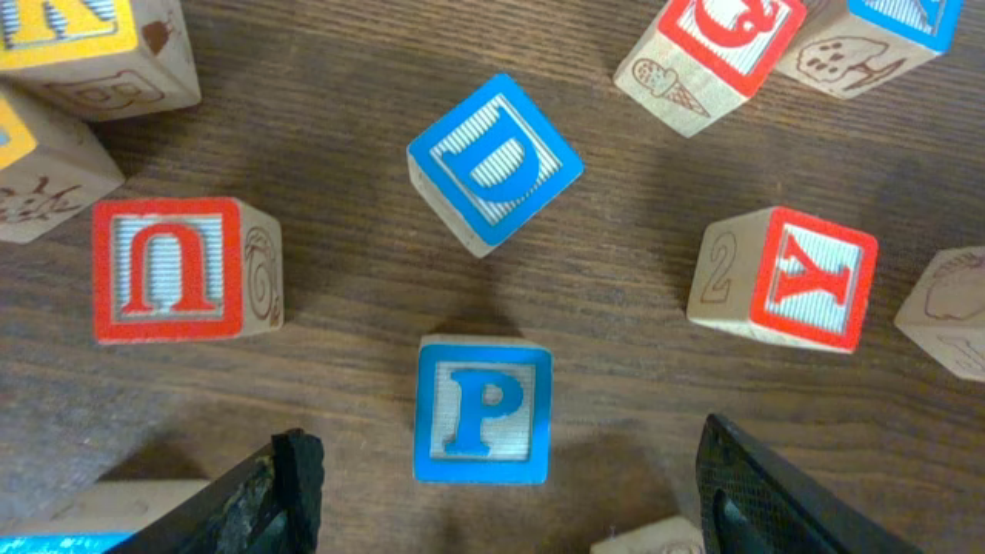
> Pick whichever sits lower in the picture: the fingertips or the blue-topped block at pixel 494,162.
the fingertips
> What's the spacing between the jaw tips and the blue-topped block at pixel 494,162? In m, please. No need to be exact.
0.06 m
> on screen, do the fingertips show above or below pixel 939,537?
above
